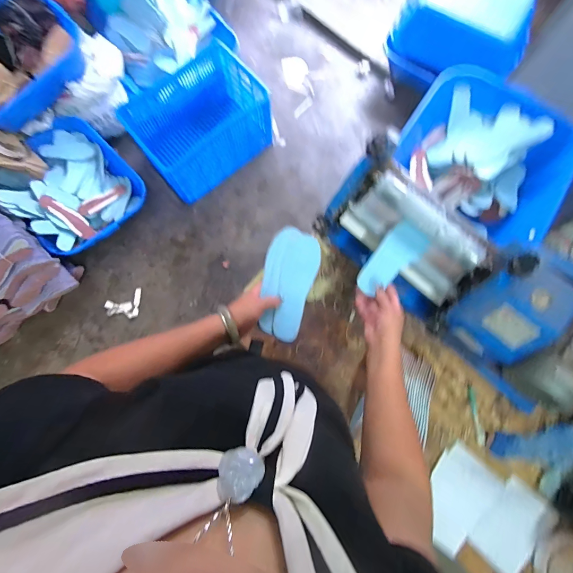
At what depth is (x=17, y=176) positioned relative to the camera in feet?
4.489

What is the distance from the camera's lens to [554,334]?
607mm

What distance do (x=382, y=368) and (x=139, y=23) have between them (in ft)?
6.651

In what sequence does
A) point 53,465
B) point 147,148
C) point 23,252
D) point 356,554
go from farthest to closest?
point 147,148 > point 23,252 > point 356,554 > point 53,465

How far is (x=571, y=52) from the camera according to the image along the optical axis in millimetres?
1032

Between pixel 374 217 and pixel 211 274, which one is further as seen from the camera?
pixel 211 274

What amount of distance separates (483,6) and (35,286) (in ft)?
7.442

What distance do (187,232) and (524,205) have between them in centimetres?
137.4

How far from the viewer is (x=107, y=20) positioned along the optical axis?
1.601 meters

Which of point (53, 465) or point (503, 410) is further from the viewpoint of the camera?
point (503, 410)

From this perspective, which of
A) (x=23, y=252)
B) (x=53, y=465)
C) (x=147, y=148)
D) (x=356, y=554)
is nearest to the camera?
(x=53, y=465)

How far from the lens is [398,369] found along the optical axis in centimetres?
52.1

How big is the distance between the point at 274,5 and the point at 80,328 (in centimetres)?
203.3

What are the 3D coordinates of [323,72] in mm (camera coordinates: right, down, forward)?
(213, -1237, 1816)

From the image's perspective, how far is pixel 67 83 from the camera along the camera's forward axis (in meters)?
1.366

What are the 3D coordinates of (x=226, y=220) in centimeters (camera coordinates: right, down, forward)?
(-29.8, -32.5, 155.7)

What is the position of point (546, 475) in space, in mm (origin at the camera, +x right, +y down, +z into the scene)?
(594, 431, 718)

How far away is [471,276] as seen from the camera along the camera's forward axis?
2.270 feet

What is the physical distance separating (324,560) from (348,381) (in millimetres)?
578

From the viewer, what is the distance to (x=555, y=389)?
620 mm

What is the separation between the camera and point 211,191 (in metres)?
1.583

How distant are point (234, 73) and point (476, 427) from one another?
172.4 cm

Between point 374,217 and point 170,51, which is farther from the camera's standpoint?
point 170,51
